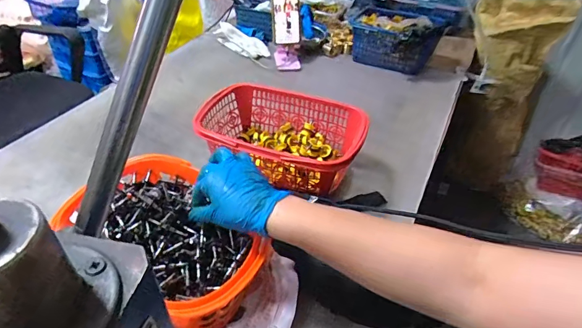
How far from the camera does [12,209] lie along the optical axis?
0.372ft

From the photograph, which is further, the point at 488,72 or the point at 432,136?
the point at 488,72

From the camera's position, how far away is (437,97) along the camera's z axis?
0.982m

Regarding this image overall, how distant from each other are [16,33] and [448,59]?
142.1cm

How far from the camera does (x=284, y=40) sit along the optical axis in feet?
3.459

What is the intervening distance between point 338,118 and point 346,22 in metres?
0.672

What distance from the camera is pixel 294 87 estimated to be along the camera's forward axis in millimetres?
1049

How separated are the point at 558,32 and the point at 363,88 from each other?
60.1 centimetres

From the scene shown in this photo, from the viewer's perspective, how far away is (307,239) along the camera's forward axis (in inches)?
15.62

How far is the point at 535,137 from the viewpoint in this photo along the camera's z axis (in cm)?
145.6

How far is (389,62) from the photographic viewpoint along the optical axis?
1052mm

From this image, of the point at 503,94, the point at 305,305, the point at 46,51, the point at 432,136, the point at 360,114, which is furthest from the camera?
the point at 46,51

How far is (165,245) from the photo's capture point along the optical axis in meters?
0.463

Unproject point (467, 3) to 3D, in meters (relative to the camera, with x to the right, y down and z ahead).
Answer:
(0.566, -0.518, 1.303)

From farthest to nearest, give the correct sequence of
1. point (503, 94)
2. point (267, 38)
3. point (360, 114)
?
point (503, 94) > point (267, 38) > point (360, 114)

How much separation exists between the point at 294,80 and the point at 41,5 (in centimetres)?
127.3

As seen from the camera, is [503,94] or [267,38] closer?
[267,38]

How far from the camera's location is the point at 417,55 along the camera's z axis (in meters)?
1.012

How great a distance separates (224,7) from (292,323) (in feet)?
4.004

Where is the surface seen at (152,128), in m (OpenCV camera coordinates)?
(-0.280, -0.071, 0.763)

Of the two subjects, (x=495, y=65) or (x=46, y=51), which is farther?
(x=46, y=51)

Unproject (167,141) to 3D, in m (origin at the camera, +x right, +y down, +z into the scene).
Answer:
(-0.251, -0.045, 0.769)

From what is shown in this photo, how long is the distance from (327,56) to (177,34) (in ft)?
2.263
